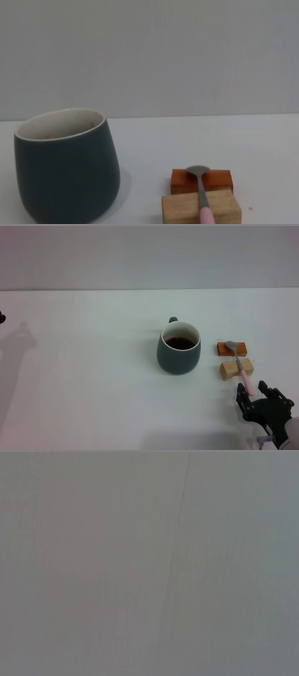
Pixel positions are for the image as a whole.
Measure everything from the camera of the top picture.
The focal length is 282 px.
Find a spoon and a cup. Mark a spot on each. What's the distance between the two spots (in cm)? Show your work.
Spoon: pixel (201, 187), depth ~ 26.5 cm
Cup: pixel (66, 173), depth ~ 23.7 cm
Gap across the image ~ 12.0 cm
Depth gap = 26.5 - 23.7 = 2.8 cm
Straight-line distance = sqrt(gap across the image**2 + depth gap**2) = sqrt(12.0**2 + 2.8**2) = 12.3 cm
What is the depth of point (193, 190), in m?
0.279
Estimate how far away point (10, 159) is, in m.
0.390
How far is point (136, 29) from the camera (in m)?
0.447
